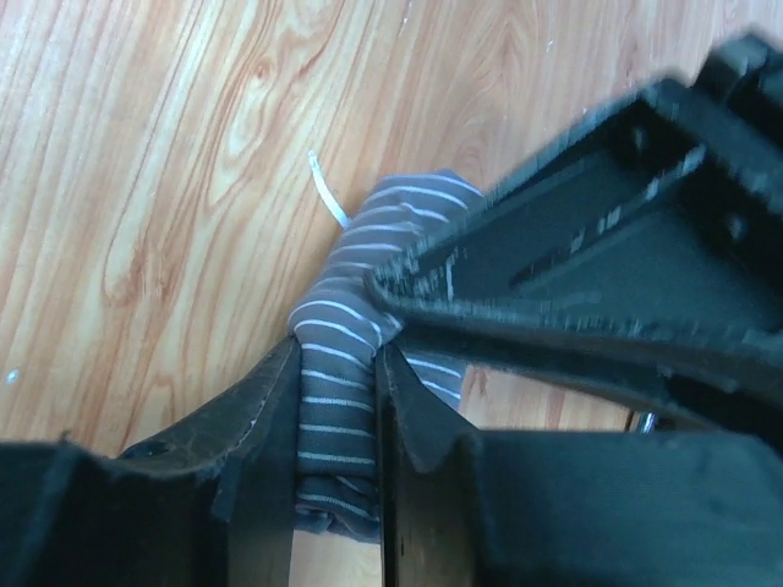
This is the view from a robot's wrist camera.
Please report the distance between the fingertips and the striped cloth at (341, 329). Answer in cm. 1.8
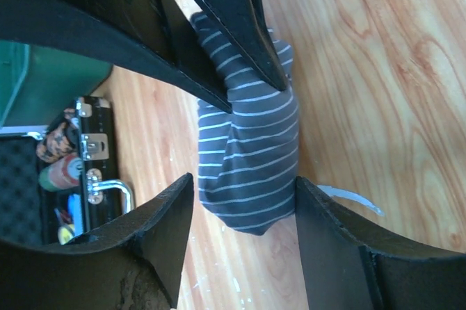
Please report the distance between the fingertips and the striped cloth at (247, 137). Answer in cm. 2.6
